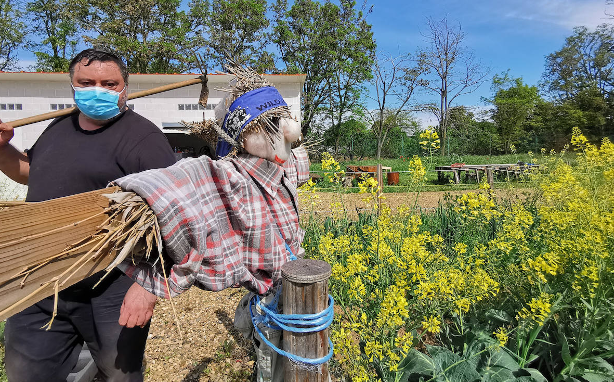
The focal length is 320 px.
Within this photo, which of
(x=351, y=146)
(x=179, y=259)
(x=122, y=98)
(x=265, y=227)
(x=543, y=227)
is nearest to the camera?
(x=179, y=259)

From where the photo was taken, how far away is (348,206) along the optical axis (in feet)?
25.1

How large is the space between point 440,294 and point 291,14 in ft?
83.6

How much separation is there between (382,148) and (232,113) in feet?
88.5

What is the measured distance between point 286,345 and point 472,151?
100.0 ft

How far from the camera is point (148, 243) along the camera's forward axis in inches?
34.7

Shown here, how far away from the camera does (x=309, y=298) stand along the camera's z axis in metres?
1.23

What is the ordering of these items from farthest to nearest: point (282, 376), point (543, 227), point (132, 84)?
point (132, 84) > point (543, 227) > point (282, 376)

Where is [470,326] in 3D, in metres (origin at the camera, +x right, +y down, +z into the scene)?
(1.15, 0.95, 2.27)

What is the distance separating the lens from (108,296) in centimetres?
152

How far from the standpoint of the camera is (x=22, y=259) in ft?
2.36

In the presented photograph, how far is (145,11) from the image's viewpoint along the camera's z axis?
67.8ft

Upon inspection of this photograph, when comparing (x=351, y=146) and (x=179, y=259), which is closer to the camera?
(x=179, y=259)

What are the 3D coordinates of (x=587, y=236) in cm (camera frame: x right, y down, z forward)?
(149, 24, 172)

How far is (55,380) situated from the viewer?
4.97ft

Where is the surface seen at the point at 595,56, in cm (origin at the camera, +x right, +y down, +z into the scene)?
(2406, -1122, 2695)

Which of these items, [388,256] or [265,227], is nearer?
[265,227]

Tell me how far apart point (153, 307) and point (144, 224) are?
19.4 inches

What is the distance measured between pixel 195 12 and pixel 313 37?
28.1 feet

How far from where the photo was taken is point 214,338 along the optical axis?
9.81 ft

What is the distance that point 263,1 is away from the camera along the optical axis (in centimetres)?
2281

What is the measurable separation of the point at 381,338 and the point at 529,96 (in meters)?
40.8

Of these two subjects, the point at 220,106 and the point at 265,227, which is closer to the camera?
the point at 265,227
